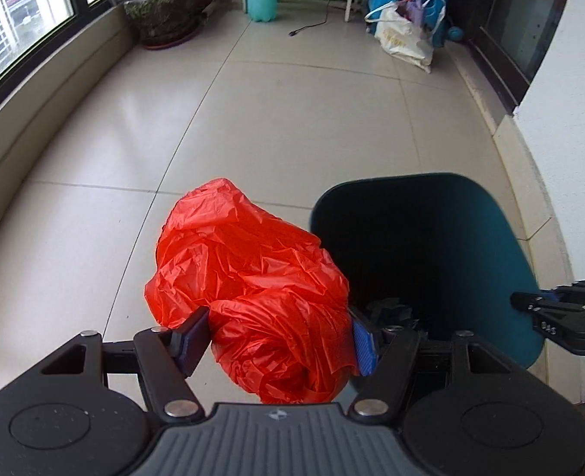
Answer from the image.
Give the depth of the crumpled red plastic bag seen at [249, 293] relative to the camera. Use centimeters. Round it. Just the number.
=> 14
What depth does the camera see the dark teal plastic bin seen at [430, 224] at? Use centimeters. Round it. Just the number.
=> 38
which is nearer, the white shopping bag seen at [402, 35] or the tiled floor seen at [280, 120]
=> tiled floor
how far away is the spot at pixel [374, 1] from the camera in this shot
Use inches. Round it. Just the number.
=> 42
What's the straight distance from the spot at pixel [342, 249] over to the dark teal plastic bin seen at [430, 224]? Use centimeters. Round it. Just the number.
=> 12
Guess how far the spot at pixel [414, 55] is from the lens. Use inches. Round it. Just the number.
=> 38
